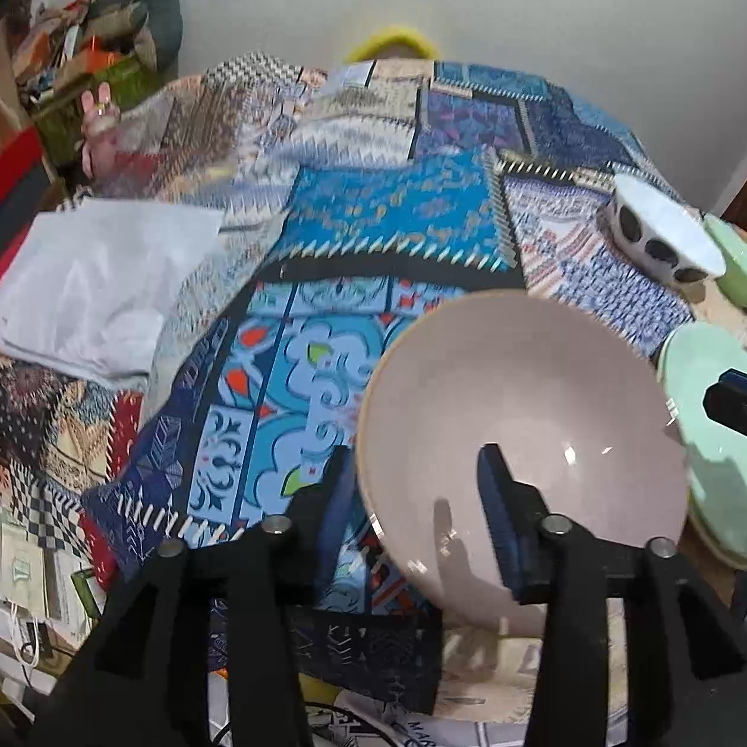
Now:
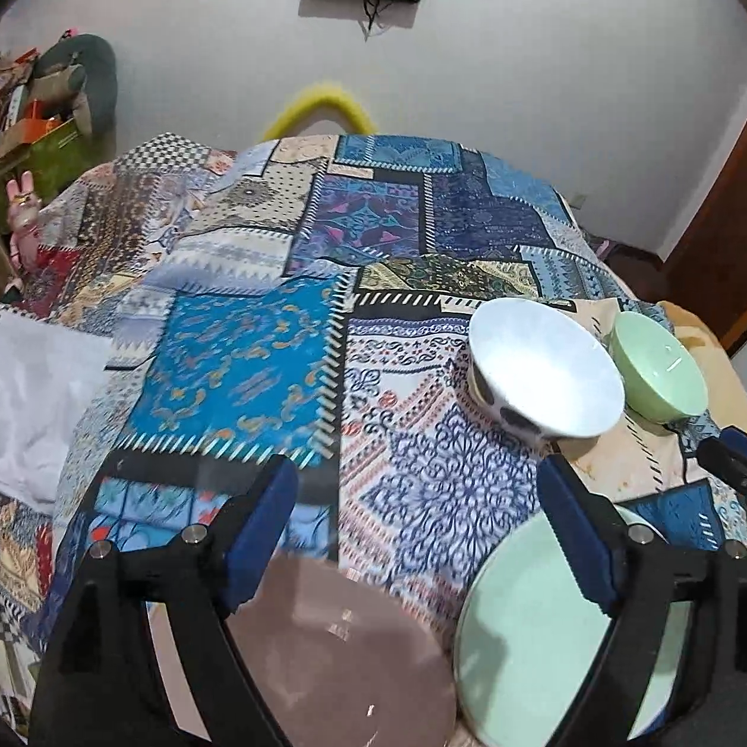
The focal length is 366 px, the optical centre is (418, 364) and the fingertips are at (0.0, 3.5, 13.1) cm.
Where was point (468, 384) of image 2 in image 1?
[612, 230]
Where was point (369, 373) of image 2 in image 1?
[530, 215]
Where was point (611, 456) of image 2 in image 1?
[718, 311]
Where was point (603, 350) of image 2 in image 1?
[704, 229]
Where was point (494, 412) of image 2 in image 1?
[637, 250]
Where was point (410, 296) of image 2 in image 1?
[548, 170]
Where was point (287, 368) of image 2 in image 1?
[461, 199]
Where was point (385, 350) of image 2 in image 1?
[538, 202]
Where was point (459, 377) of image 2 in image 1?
[602, 227]
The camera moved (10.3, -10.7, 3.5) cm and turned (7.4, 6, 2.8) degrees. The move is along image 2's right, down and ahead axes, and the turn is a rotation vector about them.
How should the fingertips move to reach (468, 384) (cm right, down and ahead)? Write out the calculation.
In image 1: (612, 230)
Lens distortion: too large to triangulate
Estimated depth ≈ 27.7 cm
Right of the camera = (x - centre x) × depth / focal length = (468 - 418) × 27.7 / 366 = 3.8 cm
Down from the camera = (y - centre y) × depth / focal length = (384 - 364) × 27.7 / 366 = 1.5 cm
From the fingertips = (right, down, depth) - fingertips = (3.8, 1.5, 27.7) - (0.0, 3.5, 13.1) = (3.8, -2.0, 14.6) cm
Between the fingers? no
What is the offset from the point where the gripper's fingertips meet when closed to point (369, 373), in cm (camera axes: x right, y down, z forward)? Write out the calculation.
In image 1: (530, 215)
Lens distortion: too large to triangulate
Estimated depth ≈ 29.5 cm
Right of the camera = (x - centre x) × depth / focal length = (369 - 418) × 29.5 / 366 = -3.9 cm
Down from the camera = (y - centre y) × depth / focal length = (373 - 364) × 29.5 / 366 = 0.7 cm
From the fingertips = (right, down, depth) - fingertips = (-3.9, 0.7, 29.5) - (0.0, 3.5, 13.1) = (-3.9, -2.8, 16.4) cm
Between the fingers? no
